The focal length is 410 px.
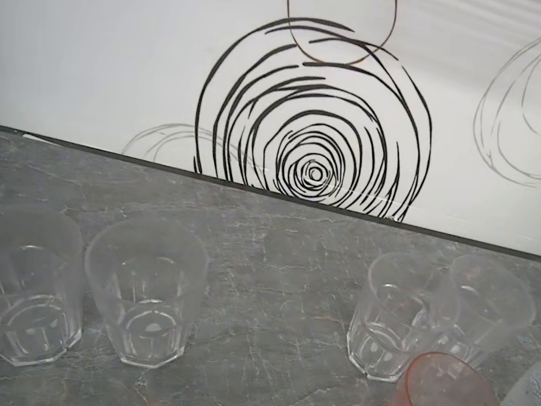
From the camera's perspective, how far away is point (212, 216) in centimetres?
49.4

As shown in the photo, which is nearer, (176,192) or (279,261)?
(279,261)

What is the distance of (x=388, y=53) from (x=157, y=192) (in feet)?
1.018

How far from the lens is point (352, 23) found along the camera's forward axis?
0.482 meters

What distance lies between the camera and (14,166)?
0.494 metres

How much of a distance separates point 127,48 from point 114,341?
0.338 m

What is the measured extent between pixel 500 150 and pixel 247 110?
33.6 centimetres

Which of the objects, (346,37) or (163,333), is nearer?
(163,333)

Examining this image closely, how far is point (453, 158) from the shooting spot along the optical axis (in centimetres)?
54.5

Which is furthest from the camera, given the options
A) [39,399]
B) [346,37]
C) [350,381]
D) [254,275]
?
[346,37]

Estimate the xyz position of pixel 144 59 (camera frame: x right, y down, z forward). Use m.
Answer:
(-0.144, -0.152, 0.531)

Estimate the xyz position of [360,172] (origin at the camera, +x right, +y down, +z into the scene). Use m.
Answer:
(0.128, -0.036, 0.571)

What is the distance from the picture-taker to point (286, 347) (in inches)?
14.69

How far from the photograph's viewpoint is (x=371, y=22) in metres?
0.479

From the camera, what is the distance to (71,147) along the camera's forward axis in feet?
1.892

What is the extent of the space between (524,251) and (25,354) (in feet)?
2.130

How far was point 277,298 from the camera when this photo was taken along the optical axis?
1.366 ft

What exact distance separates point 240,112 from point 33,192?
0.248 metres

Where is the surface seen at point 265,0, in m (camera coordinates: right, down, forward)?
(-0.002, -0.200, 0.484)

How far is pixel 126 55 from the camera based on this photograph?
0.530 metres

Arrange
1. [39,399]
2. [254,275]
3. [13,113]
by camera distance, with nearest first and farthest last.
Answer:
[39,399] → [254,275] → [13,113]

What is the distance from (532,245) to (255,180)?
43.3 cm

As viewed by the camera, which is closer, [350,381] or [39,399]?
[39,399]
